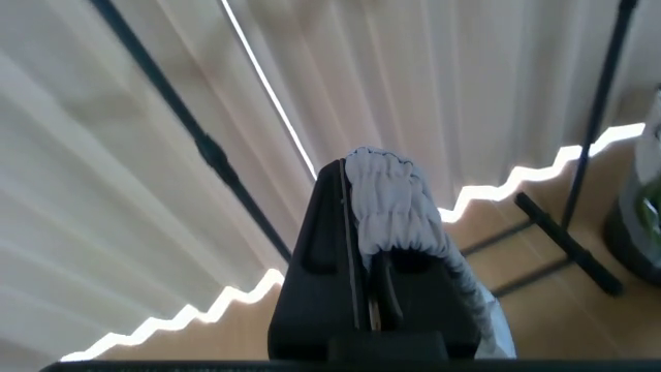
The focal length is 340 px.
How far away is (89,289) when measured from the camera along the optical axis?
1.08 m

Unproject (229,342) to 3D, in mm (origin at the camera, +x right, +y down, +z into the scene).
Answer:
(-346, 551, 1155)

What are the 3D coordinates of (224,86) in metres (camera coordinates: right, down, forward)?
(-0.237, -0.222, 0.758)

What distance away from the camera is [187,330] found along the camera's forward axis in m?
1.24

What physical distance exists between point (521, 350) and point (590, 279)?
11.51 inches

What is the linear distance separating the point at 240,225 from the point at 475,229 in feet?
2.59

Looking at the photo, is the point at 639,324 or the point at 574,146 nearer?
the point at 639,324

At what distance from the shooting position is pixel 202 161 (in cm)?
85.3

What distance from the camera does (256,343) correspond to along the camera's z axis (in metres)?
1.13

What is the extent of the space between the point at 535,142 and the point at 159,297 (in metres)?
1.39

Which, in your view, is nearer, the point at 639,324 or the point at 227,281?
the point at 639,324

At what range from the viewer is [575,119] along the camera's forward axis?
1080 millimetres

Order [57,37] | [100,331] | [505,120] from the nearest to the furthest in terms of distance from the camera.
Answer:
1. [57,37]
2. [505,120]
3. [100,331]

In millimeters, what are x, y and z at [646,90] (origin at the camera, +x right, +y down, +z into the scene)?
(996, -294, 1051)

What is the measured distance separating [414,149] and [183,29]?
2.196ft

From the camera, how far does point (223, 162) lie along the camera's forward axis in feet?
1.68

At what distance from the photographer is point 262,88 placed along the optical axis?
0.76 metres

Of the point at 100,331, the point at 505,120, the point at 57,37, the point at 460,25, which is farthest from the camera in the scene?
the point at 100,331

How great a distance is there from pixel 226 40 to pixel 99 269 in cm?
83.5

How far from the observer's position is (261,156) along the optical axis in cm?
91.8

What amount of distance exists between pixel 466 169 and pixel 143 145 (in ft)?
3.17

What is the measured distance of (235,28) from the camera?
67.1 cm

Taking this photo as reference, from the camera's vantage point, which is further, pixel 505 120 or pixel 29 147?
pixel 505 120
